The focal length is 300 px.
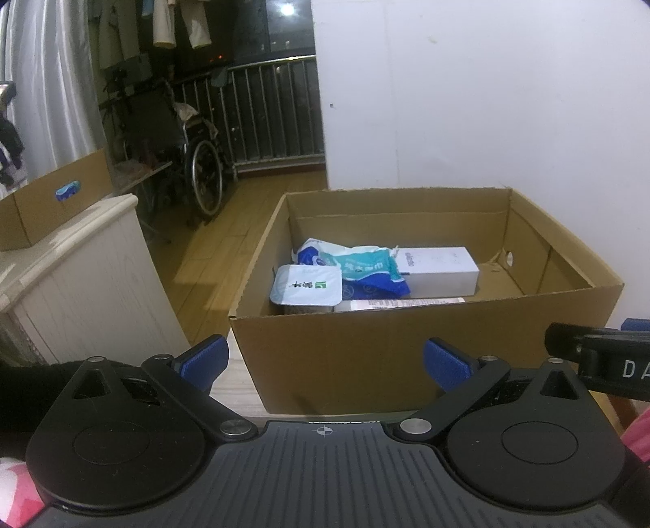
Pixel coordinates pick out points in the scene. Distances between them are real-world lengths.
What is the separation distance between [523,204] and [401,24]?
3.093 feet

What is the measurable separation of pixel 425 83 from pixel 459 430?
1212mm

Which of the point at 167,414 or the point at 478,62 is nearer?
the point at 167,414

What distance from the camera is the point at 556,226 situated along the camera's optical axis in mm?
309

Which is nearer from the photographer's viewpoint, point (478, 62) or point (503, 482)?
point (503, 482)

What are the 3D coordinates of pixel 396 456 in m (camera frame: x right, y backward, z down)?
(0.012, -0.054, 0.035)

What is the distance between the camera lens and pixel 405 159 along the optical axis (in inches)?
44.24

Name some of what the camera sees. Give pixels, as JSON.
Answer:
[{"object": "white sealed tray", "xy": [307, 289]}, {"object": "white carton", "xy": [439, 267]}, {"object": "long flat printed box", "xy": [400, 304]}, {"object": "cardboard box", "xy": [406, 349]}]

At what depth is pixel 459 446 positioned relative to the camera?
55mm

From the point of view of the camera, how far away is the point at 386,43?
872mm

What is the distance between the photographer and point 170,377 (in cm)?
8.0

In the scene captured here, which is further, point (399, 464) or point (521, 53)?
point (521, 53)

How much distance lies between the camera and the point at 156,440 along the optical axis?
52 millimetres

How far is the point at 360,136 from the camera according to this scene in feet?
3.657

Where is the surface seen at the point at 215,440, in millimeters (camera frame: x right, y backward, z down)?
(-28, -60, 36)

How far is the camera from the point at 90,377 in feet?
0.230

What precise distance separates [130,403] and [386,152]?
122.5 centimetres

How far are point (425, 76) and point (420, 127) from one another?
0.207 metres
